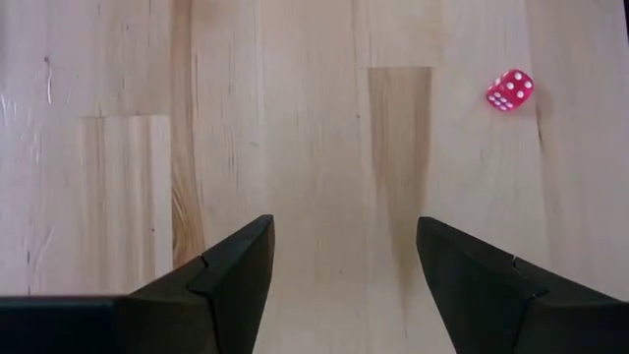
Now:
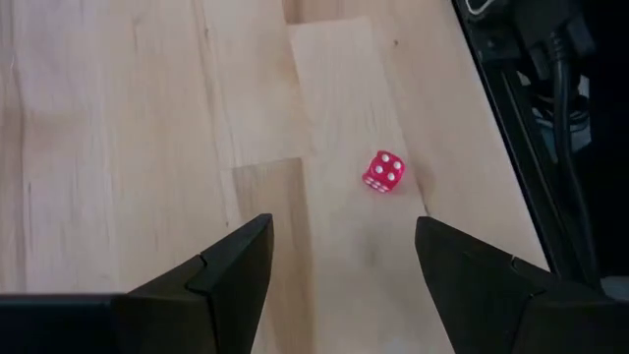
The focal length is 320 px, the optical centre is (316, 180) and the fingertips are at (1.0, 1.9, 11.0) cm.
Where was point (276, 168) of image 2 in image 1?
[408, 76]
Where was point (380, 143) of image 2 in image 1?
[509, 61]
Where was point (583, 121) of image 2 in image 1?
out of view
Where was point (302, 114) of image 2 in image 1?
[436, 25]
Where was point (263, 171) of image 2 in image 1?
[396, 77]
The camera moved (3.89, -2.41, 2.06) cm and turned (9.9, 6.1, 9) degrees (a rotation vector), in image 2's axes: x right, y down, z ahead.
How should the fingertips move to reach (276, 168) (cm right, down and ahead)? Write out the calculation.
Same point in image 1: (408, 76)
Lens distortion: small
Without the rotation = (408, 76) rotated by (-9.9, -6.1, -9) degrees = (357, 126)
Disparity in x = 357 - 276 = 81 px
Pixels from centre = 357 - 316 = 41 px
Depth = (focal length * move right - pixels from centre * move ahead) / disparity = (320 * 3.89 - 41 * 2.06) / 81 = (1244.8 - 84.46) / 81 = 1160.34 / 81 = 14.3 cm
Right of the camera = (x - centre x) * depth / focal length = (276 - 316) * 14.3 / 320 = -1.8 cm
Down from the camera = (y - centre y) * depth / focal length = (168 - 180) * 14.3 / 320 = -0.5 cm
Offset = (right, down, depth) - fingertips = (-1.8, -0.5, 14.3) - (1.0, 1.9, 11.0) = (-2.8, -2.4, 3.3) cm
Would closing now pinch that exact spot? no
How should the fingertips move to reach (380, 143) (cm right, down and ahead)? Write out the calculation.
Same point in image 1: (509, 61)
Lens distortion: small
Without the rotation = (509, 61) rotated by (-9.9, -6.1, -9) degrees = (442, 102)
Disparity in x = 442 - 380 = 62 px
Pixels from centre = 442 - 316 = 126 px
Depth = (focal length * move right - pixels from centre * move ahead) / disparity = (320 * 3.89 - 126 * 2.06) / 62 = (1244.8 - 259.56) / 62 = 985.24 / 62 = 15.9 cm
Right of the camera = (x - centre x) * depth / focal length = (380 - 316) * 15.9 / 320 = 3.2 cm
Down from the camera = (y - centre y) * depth / focal length = (143 - 180) * 15.9 / 320 = -1.8 cm
Offset = (right, down, depth) - fingertips = (3.2, -1.8, 15.9) - (1.0, 1.9, 11.0) = (2.2, -3.7, 4.9) cm
Would closing now pinch that exact spot? no
